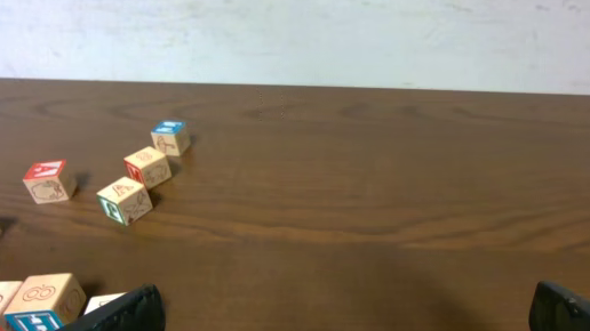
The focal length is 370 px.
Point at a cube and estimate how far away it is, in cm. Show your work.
Location: (49, 180)
Endpoints: (47, 162), (52, 202)
Size in pixels = √((52 − 47)² + (202 − 162)²) = 40 px
Actual size ≈ 3.9 cm
Distance = focal length × actual size / size in pixels = 370 × 3.9 / 40 = 36.1 cm
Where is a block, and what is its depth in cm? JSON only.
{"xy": [49, 300], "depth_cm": 23.9}
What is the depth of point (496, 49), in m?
0.562
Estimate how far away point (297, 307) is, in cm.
27.2
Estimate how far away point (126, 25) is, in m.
0.560
